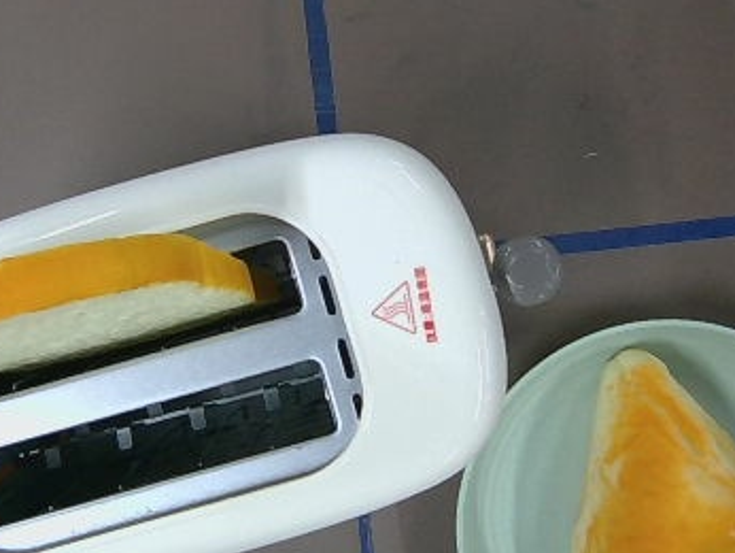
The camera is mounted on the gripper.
Give the depth of pixel [536, 71] relative to the camera.
(a) 30 cm
(b) 48 cm
b
Give the depth of pixel [525, 366] relative to the camera.
(a) 24 cm
(b) 49 cm
b
Give the depth of pixel [209, 60] relative to the camera.
(a) 48 cm
(b) 33 cm
(c) 23 cm
a
